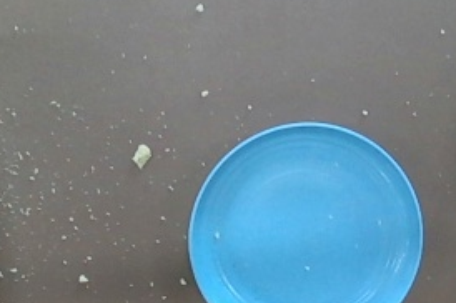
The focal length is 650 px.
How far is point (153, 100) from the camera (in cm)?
54.4
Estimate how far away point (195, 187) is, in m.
0.558
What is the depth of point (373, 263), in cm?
56.3
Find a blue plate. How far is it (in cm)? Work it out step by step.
Location: (307, 220)
Opposite edges: (188, 238), (421, 238)
Apparent size = 421 − 188 = 233 px
Actual size ≈ 19.7 cm
Depth = focal length × actual size / apparent size = 650 × 19.7 / 233 = 55.0 cm
